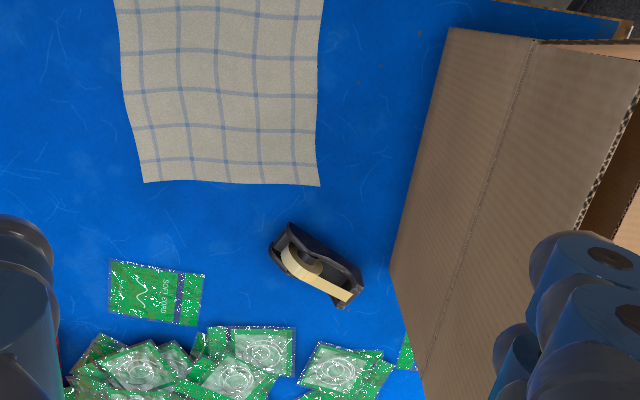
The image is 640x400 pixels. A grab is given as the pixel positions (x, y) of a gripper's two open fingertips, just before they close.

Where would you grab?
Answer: [[300, 283], [334, 247]]

